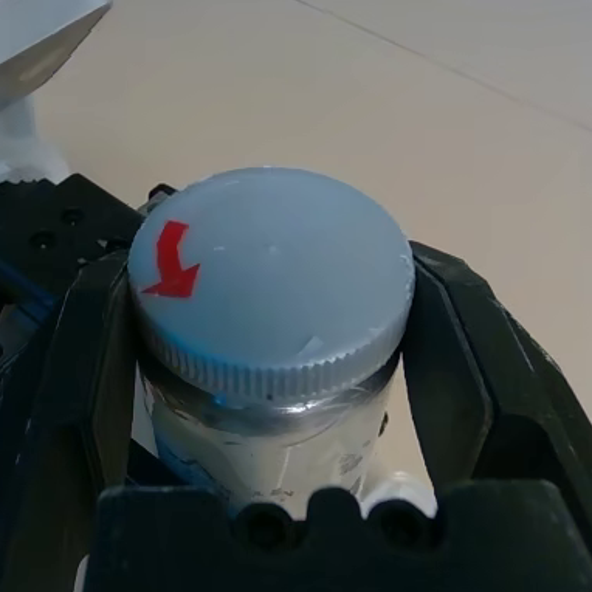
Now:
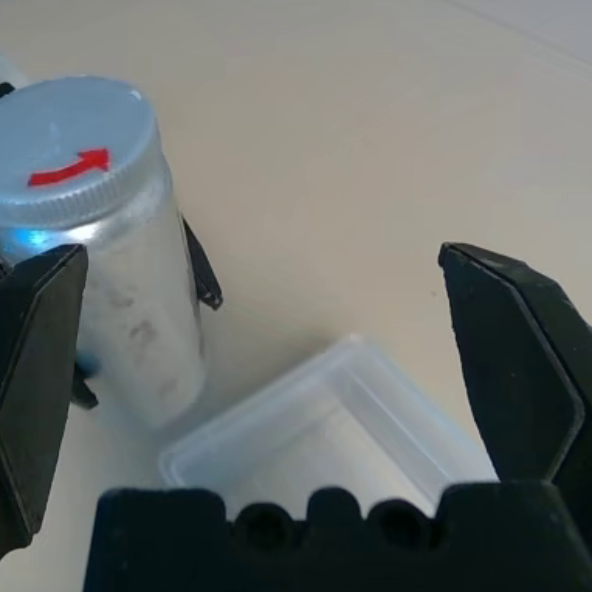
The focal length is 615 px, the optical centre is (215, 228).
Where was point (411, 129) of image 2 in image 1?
[407, 195]
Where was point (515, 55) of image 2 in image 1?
[491, 115]
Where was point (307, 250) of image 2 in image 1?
hidden
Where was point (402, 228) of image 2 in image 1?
hidden
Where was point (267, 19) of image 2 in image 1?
[235, 68]
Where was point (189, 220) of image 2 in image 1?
hidden
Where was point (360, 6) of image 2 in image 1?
[328, 59]
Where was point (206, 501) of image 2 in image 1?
on the gripper
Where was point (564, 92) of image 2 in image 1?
[547, 156]
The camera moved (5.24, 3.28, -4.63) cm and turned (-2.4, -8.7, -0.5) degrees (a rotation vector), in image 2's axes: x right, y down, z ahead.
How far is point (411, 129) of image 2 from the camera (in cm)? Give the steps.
In image 1: (407, 195)
Lens distortion: small
Without the rotation = (407, 195) rotated by (2.4, 8.7, 0.5) degrees = (517, 168)
Shift in x = 517 - 411 = 106 px
Pixels from centre = 517 - 215 = 302 px
Depth = (focal length * move right - pixels from centre * move ahead) / shift = (615 * 5.24 - 302 * (-4.63)) / 106 = (3222.6 - (-1398.26)) / 106 = 4620.86 / 106 = 43.6 cm
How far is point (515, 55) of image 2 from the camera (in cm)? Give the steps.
In image 1: (491, 115)
Lens distortion: small
Without the rotation = (491, 115) rotated by (2.4, 8.7, 0.5) degrees = (617, 80)
Shift in x = 617 - 515 = 102 px
Pixels from centre = 617 - 215 = 402 px
Depth = (focal length * move right - pixels from centre * move ahead) / shift = (615 * 5.24 - 402 * (-4.63)) / 102 = (3222.6 - (-1861.26)) / 102 = 5083.86 / 102 = 49.8 cm
